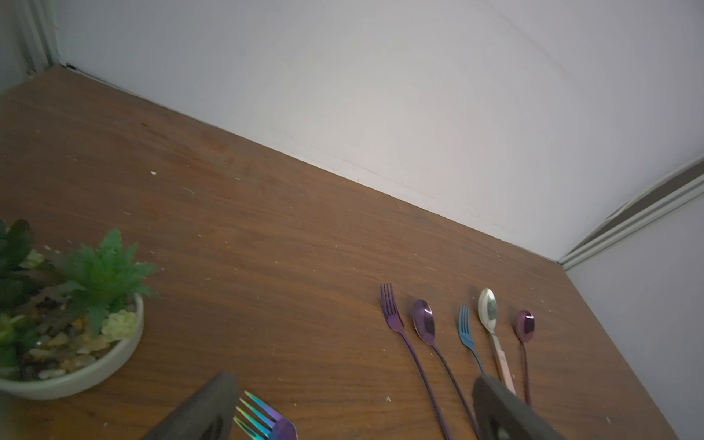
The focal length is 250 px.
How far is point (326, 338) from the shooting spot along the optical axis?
0.292 meters

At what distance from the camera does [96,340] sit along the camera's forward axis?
0.532 ft

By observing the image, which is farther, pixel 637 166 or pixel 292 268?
pixel 637 166

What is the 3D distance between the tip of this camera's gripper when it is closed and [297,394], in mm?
184

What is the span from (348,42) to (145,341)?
441mm

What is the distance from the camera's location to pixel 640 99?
0.469 metres

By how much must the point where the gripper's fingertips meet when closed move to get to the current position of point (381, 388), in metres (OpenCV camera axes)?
(0.034, 0.114, 0.188)

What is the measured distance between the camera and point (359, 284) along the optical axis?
14.33 inches

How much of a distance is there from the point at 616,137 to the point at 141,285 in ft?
2.689

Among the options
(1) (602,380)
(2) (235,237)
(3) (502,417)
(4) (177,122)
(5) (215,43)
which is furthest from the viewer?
(1) (602,380)

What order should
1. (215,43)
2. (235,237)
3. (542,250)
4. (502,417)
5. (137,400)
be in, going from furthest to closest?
1. (542,250)
2. (215,43)
3. (235,237)
4. (137,400)
5. (502,417)

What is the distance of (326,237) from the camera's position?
0.396 meters

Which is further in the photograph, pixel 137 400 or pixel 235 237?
pixel 235 237

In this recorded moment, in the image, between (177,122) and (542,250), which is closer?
(177,122)

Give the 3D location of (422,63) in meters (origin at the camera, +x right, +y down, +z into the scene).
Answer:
(0.117, -0.264, 0.406)

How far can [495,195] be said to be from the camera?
1.942 feet

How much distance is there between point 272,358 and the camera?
0.831 ft

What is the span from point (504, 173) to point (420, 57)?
0.311m

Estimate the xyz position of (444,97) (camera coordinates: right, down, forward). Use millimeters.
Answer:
(166, -231, 440)

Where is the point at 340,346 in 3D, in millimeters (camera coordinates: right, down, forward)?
(-14, 123, 293)

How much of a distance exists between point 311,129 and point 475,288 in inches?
17.14

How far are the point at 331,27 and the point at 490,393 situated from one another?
0.455 meters

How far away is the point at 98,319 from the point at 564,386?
63.2 centimetres

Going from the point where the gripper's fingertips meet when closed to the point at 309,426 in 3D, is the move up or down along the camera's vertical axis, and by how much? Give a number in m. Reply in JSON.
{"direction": "down", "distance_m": 0.116}

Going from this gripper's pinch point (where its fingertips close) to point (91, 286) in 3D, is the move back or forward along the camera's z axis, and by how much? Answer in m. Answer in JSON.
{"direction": "forward", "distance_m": 0.065}

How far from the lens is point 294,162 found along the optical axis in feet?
1.599

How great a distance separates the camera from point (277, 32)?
371 mm
